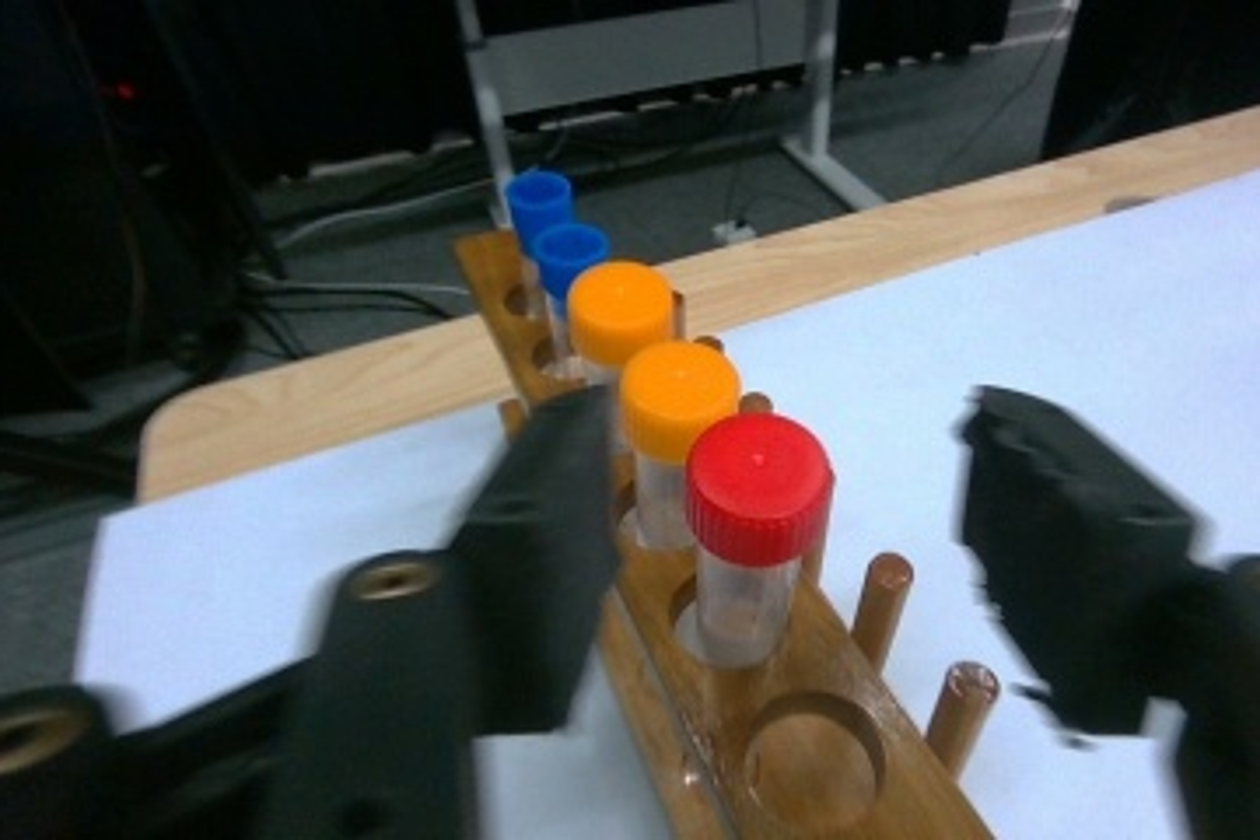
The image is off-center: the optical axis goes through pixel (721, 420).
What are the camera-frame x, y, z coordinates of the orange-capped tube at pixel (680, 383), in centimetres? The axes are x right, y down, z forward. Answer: (-0.7, -0.6, 12.9)
